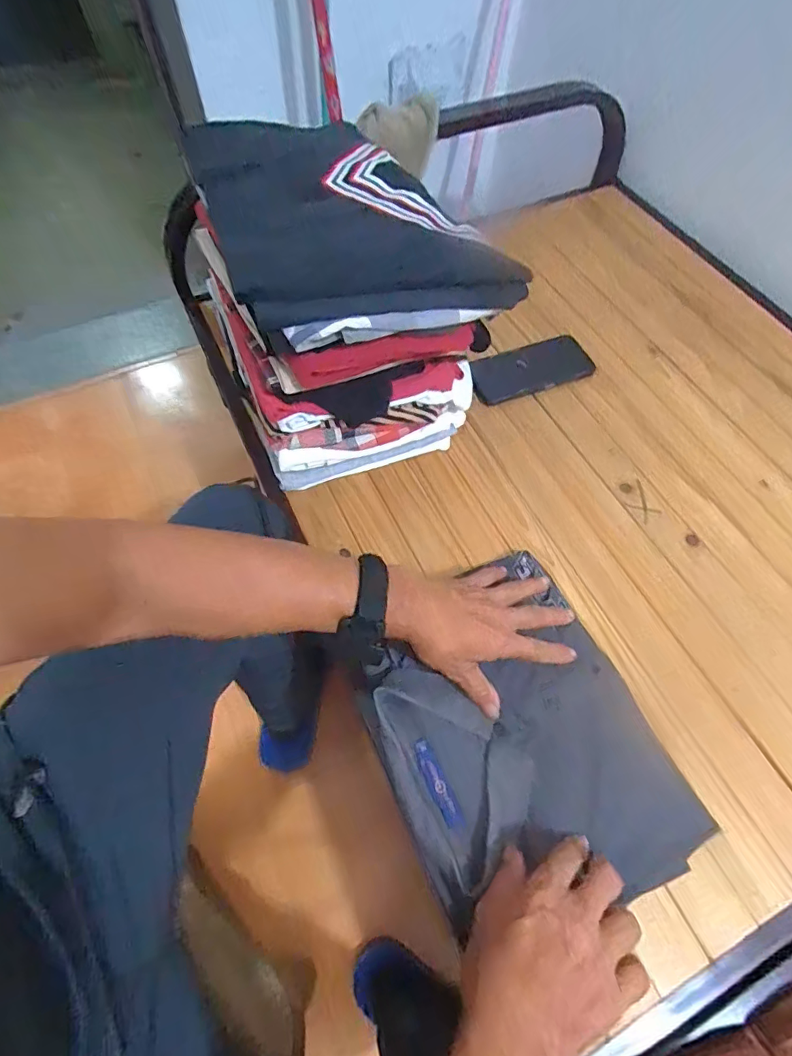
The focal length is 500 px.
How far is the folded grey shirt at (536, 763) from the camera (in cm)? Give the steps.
Opposite edges: (359, 670), (717, 832)
True size ≈ 34.7 cm
Size in the image = √((717 − 359)² + (832 − 670)²) = 393 px
Depth = focal length × true size / size in the image = 500 × 34.7 / 393 = 44.1 cm
